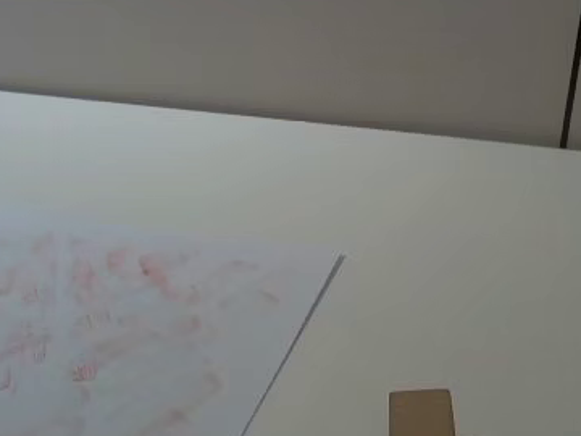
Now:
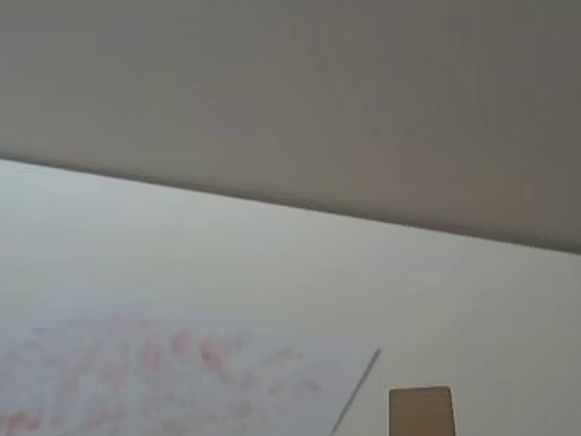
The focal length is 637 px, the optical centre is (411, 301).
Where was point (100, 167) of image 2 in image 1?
[17, 86]
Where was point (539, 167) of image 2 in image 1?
[504, 51]
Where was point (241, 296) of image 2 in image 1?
[181, 207]
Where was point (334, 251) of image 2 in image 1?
[285, 157]
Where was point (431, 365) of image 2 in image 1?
[398, 266]
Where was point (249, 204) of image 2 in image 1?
[187, 115]
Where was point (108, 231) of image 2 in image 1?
[28, 150]
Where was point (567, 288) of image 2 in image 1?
[541, 181]
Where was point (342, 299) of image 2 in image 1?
[296, 205]
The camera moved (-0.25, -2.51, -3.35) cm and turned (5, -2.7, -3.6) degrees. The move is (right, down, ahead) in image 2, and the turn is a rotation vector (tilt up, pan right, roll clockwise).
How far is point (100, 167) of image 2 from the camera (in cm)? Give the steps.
Match in image 1: (17, 86)
Lens distortion: too large to triangulate
Depth ≈ 54.4 cm
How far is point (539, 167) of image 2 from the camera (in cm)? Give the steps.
Match in image 1: (504, 51)
Lens distortion: small
Without the rotation = (504, 51) rotated by (-5, 2.7, 3.6) degrees = (545, 118)
Parallax in y = 118 - 167 = -49 px
Pixels from centre = 118 - 301 = -183 px
Depth = (focal length × move down - pixels from centre × move ahead) / parallax = (637 × (-2.51) - (-183) × (-3.35)) / (-49) = (-1598.87 - 613.05) / (-49) = -2211.92 / (-49) = 45.1 cm
